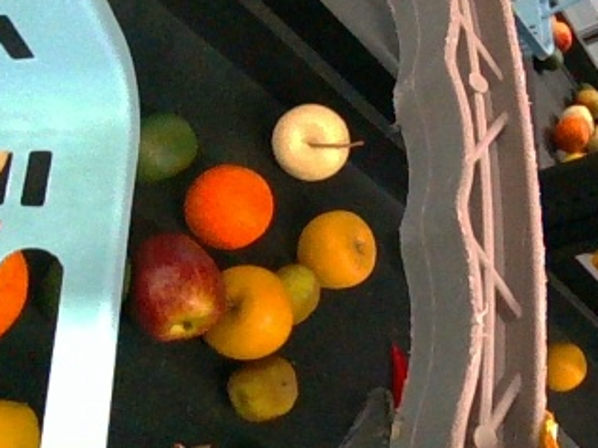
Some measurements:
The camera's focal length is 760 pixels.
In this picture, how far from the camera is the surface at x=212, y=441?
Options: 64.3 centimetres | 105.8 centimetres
64.3 centimetres
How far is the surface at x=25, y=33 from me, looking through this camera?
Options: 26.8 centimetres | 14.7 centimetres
26.8 centimetres
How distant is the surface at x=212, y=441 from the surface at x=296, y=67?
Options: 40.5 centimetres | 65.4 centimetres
40.5 centimetres
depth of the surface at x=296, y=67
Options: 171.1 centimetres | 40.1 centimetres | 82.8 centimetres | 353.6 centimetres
82.8 centimetres
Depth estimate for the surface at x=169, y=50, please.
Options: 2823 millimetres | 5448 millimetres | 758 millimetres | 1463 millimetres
758 millimetres
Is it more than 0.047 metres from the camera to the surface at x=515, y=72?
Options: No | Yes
Yes
